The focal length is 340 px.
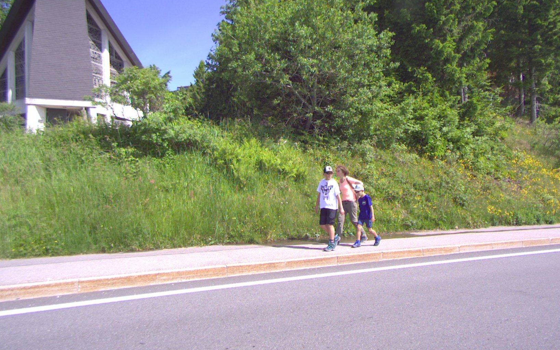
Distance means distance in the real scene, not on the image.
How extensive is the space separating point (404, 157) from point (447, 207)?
108 inches

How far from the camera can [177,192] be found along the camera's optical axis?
27.4ft

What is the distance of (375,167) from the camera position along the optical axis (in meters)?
12.0

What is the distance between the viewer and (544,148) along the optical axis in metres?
17.6

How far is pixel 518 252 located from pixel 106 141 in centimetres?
1031

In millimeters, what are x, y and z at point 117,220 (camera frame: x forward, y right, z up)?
(6947, -3400, -917)

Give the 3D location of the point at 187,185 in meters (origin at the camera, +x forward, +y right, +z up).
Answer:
(8.57, -2.36, -0.26)

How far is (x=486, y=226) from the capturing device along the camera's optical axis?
33.3 ft

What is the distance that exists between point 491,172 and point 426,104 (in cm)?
386

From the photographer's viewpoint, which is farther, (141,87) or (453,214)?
(453,214)

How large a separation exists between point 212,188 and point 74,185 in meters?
3.10

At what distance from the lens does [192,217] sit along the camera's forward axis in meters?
7.54

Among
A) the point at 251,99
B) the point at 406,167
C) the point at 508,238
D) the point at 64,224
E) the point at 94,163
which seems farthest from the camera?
the point at 251,99

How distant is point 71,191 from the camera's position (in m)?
7.23

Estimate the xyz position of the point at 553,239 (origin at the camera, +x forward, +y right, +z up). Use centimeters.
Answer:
(835, 673, -151)

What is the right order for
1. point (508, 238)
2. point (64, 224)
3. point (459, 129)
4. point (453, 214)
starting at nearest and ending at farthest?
point (64, 224), point (508, 238), point (453, 214), point (459, 129)

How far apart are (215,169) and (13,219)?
14.6 feet

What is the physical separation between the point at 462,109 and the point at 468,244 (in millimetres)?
10304

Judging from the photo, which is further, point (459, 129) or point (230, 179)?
point (459, 129)

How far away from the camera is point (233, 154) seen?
939 centimetres

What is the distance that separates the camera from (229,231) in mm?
7689

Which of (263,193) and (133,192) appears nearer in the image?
(133,192)

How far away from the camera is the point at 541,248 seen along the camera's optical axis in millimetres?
7386
